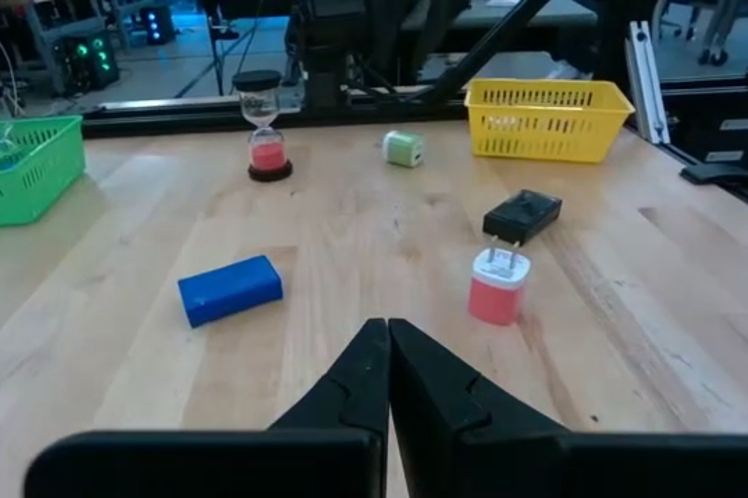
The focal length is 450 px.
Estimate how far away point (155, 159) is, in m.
0.522
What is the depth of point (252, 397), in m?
0.235
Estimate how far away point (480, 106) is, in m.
0.449
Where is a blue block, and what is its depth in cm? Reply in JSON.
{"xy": [231, 290], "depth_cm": 28.6}
